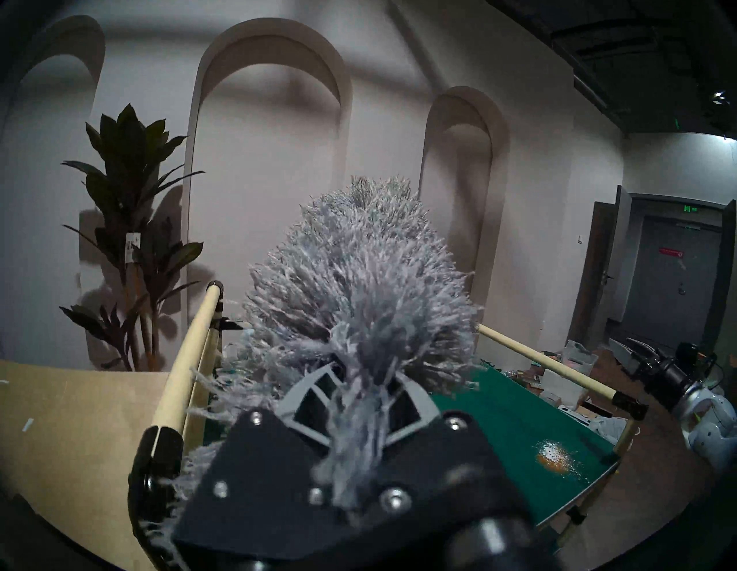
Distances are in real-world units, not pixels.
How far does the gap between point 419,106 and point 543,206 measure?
1.41 m

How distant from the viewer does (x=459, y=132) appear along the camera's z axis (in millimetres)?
1987

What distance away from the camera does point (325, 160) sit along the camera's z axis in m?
1.64

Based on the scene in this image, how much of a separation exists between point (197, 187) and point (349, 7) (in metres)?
1.31

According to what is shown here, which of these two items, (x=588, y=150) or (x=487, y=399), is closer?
(x=487, y=399)

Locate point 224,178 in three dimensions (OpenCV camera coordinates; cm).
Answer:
(-74.8, -57.2, 145.4)

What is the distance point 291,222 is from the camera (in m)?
1.64

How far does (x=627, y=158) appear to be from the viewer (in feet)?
10.27

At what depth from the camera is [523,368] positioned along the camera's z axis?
258.1 centimetres

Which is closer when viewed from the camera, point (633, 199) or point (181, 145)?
point (181, 145)

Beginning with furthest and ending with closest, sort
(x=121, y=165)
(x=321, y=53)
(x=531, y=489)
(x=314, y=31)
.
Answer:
(x=321, y=53)
(x=314, y=31)
(x=121, y=165)
(x=531, y=489)

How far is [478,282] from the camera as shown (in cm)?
226.3

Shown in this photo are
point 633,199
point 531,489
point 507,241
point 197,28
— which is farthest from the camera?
point 633,199

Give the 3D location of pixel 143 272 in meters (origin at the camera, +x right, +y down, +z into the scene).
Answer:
(-0.977, -0.048, 1.140)

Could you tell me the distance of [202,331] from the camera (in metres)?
0.37

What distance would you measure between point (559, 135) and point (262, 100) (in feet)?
8.02

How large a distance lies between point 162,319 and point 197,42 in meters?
1.37

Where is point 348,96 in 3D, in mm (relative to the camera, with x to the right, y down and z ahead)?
(-79, -1055, 1487)

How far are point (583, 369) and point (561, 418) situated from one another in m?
1.56

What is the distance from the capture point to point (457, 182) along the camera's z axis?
207.0cm

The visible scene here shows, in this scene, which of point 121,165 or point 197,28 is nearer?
point 121,165

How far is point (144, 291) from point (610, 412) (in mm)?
2860

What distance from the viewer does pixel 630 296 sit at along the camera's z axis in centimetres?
429.5
